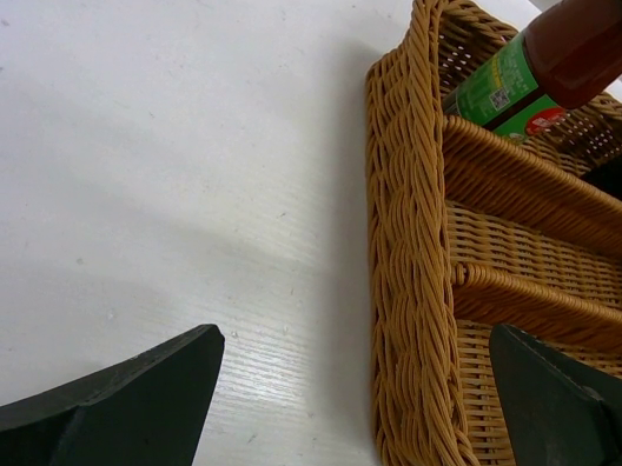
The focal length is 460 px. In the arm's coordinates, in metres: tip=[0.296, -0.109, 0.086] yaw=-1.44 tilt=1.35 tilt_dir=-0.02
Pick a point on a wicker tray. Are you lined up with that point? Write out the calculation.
Wicker tray: pixel (488, 233)
Where the gripper would land, going straight down: (266, 378)
Gap right in the picture ≈ 0.140 m
Gap up in the picture ≈ 0.112 m
Picture right, in the arm's axes = (cos(yaw), sin(yaw)) = (cos(-1.44), sin(-1.44)) = (0.130, -0.991)
Picture up, in the arm's axes = (-sin(yaw), cos(yaw)) = (0.991, 0.130)
Move = gap right × picture right + gap up × picture up = 0.140 × (0.130, -0.991) + 0.112 × (0.991, 0.130) = (0.129, -0.124) m
Goal = tip + move = (0.296, -0.109) + (0.129, -0.124) = (0.425, -0.233) m
Length of the move = √(0.129² + (-0.124)²) = 0.179 m
Lined up (within 0.02 m)? 0.179 ≥ 0.02, so no
